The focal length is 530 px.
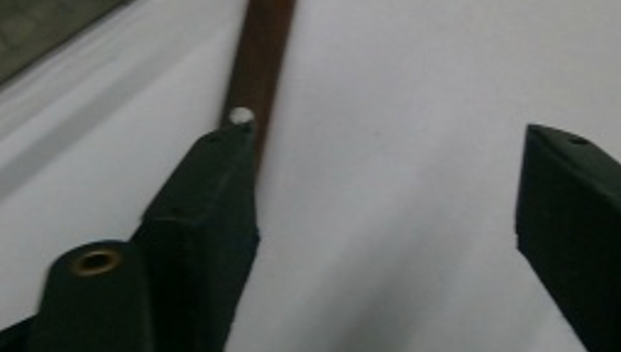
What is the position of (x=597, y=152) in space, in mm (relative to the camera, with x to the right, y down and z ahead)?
(46, -4, 82)

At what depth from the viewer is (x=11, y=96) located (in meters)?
0.166

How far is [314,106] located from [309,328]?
0.067 metres

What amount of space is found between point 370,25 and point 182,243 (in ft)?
0.438

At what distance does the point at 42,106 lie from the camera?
0.539ft

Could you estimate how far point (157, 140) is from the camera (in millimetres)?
160

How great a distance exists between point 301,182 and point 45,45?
0.092 meters

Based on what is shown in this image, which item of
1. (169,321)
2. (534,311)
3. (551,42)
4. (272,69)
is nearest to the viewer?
(169,321)

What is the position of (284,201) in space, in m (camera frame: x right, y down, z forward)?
(-0.007, 0.007, 0.151)

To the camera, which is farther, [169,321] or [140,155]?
[140,155]

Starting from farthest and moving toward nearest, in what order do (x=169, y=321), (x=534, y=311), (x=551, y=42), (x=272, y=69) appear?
(x=551, y=42) > (x=272, y=69) > (x=534, y=311) > (x=169, y=321)

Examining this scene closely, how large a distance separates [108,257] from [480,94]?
13.5 centimetres

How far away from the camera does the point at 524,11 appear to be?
188mm

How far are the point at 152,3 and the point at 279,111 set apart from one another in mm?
64

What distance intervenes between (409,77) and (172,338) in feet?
0.407

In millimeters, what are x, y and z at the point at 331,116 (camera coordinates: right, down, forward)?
(7, -19, 164)

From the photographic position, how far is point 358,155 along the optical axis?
15.8cm

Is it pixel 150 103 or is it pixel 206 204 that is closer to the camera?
pixel 206 204

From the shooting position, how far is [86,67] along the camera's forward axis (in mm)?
172

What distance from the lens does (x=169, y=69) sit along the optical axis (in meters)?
0.172

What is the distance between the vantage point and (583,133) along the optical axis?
0.164 metres

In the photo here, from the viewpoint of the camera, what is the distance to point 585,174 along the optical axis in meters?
0.076

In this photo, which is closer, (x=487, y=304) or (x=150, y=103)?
(x=487, y=304)
